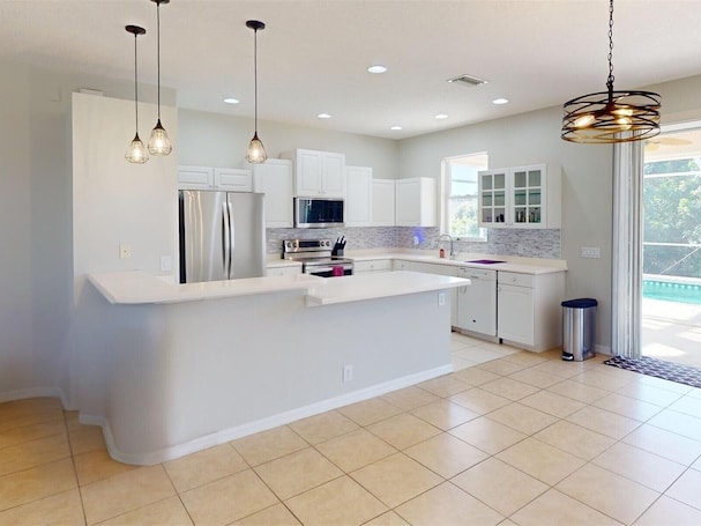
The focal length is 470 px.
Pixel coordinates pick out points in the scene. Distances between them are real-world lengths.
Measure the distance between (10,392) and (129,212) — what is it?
5.96 ft

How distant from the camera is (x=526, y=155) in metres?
5.76

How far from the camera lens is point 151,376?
2.81m

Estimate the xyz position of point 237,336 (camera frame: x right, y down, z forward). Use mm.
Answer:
(-754, 492, 3113)

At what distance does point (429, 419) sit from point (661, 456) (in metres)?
1.44

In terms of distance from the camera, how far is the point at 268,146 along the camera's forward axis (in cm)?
614

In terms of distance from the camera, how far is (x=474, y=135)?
251 inches

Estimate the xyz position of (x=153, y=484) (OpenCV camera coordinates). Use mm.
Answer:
(-1090, 1224, 2575)

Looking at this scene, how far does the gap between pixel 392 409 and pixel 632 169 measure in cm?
352

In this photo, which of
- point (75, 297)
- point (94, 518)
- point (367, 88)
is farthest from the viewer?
point (367, 88)

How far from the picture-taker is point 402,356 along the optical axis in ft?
13.3

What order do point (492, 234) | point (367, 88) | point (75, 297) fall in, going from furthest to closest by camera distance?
1. point (492, 234)
2. point (367, 88)
3. point (75, 297)

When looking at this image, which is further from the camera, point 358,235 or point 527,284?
point 358,235

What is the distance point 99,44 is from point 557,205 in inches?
186

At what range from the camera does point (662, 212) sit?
29.0ft

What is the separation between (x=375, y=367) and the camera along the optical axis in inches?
153

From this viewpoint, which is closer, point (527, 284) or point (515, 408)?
point (515, 408)

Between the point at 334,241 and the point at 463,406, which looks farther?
the point at 334,241

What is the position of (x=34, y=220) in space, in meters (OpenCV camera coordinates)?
(-2.64, -0.36, 3.88)

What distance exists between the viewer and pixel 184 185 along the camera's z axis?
16.7ft

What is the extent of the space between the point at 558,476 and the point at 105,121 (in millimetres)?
4005

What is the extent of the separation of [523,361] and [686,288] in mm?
5929

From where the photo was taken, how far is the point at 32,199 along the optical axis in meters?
3.88
